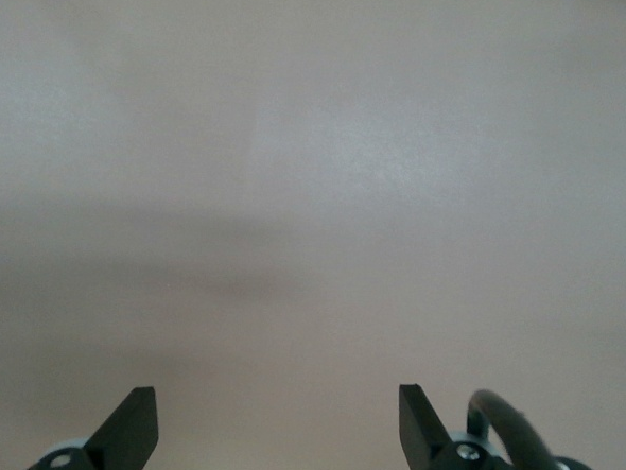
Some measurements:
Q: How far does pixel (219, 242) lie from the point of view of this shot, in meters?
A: Roughly 0.622 meters.
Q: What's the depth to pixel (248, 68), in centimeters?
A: Roughly 58.7 centimeters.
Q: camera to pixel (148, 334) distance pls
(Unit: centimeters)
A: Roughly 64.2 centimeters.
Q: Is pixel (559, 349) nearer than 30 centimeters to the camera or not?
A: No.
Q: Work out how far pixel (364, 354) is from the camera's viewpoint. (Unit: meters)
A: Roughly 0.650 meters.
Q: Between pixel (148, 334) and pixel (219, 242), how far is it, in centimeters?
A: Roughly 19.0 centimeters.
